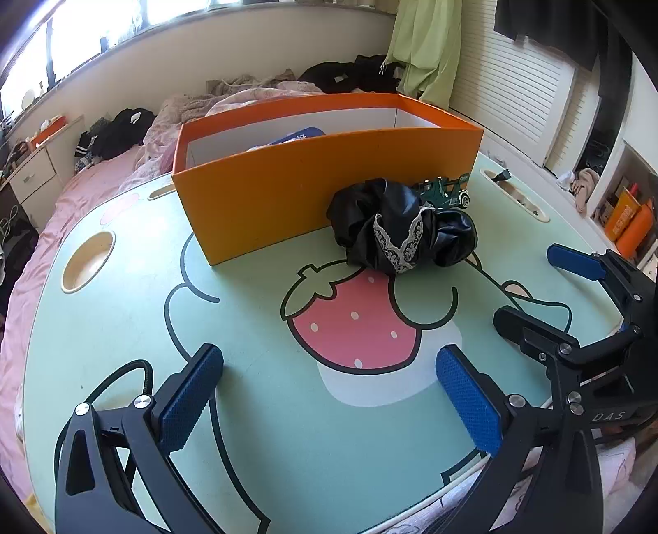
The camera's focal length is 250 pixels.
The spot at (346, 98) and the spot at (274, 278) differ in depth, and the closer of them is the spot at (274, 278).
The spot at (446, 342) has a depth from the camera of 13 centimetres.
The camera sees the spot at (393, 194) at a depth of 13 centimetres.
The Euclidean distance from the spot at (163, 374) to the spot at (283, 352) measures 7 centimetres.
The spot at (415, 87) has a depth from the camera of 82 centimetres.
The Euclidean distance from the spot at (393, 194) to the spot at (346, 98) measures 17 centimetres.
Looking through the camera, the spot at (283, 352) is about 12 centimetres away.
The estimated distance from the spot at (446, 342) to the spot at (415, 87) is 116 centimetres.
